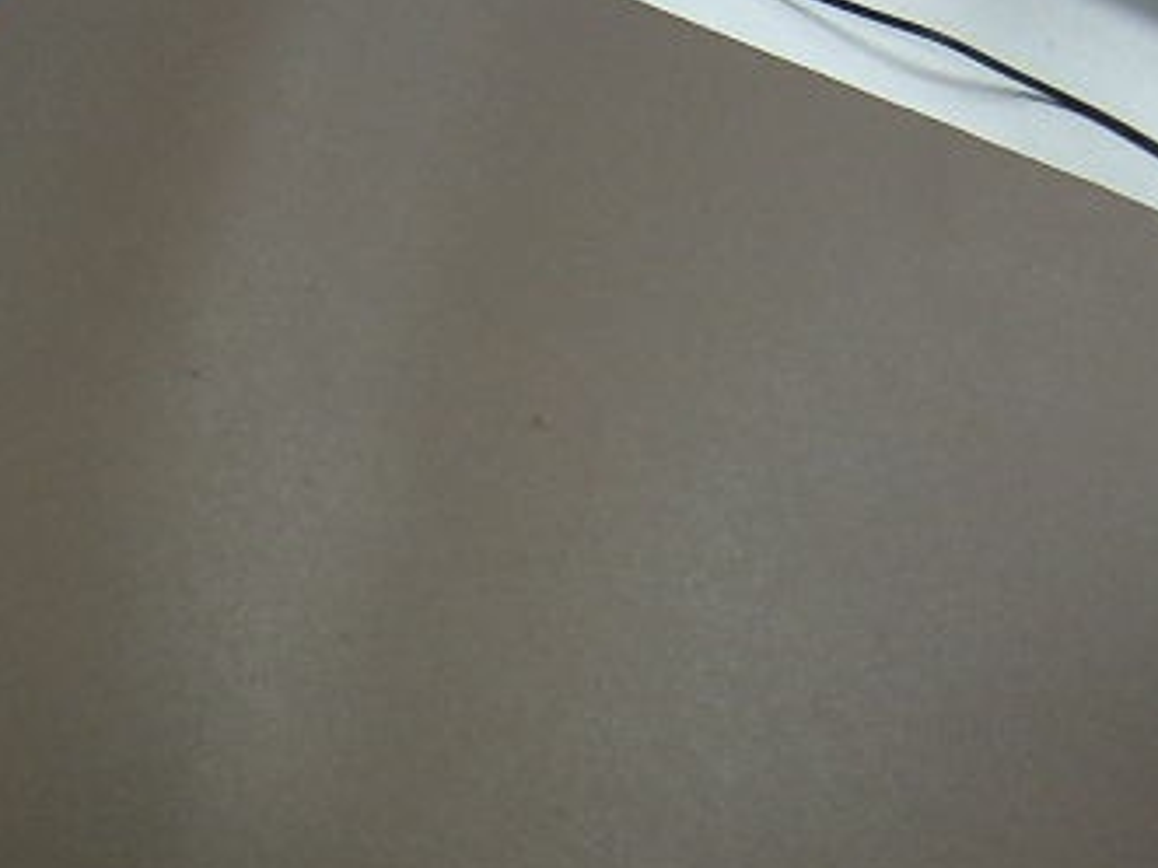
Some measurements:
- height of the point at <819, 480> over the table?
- Relative to the table, the height of the point at <819, 480> is 0.0 cm.
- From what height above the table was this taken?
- The camera is 22.1 cm above the table.
